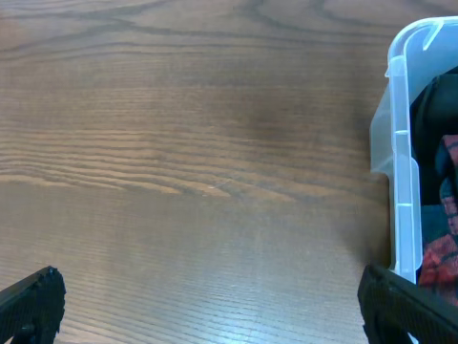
Measured at the fingertips, my distance to the black garment at (448, 109) is 26.8 cm.
